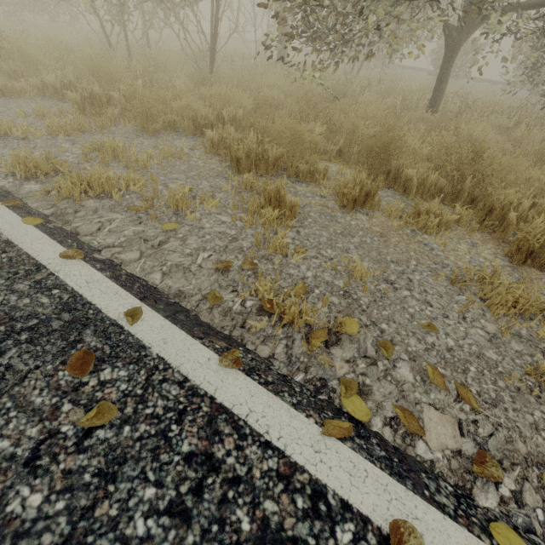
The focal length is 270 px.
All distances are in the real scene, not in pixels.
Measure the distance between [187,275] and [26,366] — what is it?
0.93 metres

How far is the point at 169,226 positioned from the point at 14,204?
1.10 metres

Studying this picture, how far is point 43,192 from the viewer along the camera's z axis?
2270 mm

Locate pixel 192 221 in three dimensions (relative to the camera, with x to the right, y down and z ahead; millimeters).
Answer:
(-697, -444, 2387)

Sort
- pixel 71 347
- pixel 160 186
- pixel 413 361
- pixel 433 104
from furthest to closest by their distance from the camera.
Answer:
pixel 433 104 > pixel 160 186 > pixel 413 361 > pixel 71 347

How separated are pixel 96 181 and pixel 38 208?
49cm

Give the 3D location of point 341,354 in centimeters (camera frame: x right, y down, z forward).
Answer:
(38, 46, 152)

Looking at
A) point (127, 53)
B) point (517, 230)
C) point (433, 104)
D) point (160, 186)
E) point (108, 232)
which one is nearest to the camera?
point (108, 232)

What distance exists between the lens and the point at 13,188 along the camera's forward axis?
237 centimetres

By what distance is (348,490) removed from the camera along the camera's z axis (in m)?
0.94

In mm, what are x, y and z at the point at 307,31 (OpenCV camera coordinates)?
(656, -4482, 5059)

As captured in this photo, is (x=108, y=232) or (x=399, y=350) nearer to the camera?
(x=399, y=350)

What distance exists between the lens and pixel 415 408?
1324 millimetres

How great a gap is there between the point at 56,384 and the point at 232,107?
4.79 m

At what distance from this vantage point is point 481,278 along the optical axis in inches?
85.0

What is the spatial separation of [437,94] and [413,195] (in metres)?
5.51

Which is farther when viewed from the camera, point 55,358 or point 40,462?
point 55,358

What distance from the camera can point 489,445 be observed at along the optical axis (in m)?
1.24

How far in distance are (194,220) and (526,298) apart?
8.50 feet

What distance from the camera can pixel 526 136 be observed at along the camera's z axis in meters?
5.74

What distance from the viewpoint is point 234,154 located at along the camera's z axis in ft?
10.5

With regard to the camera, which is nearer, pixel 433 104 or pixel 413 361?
pixel 413 361

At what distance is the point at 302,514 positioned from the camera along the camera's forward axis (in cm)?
87
